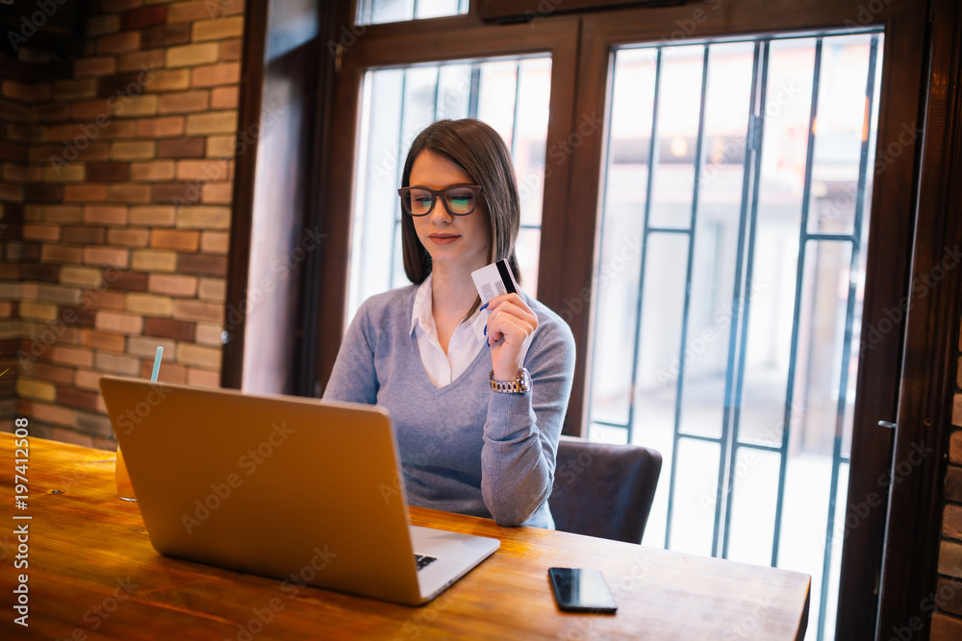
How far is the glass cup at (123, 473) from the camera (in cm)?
115.6
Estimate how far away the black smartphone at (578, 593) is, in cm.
83.9
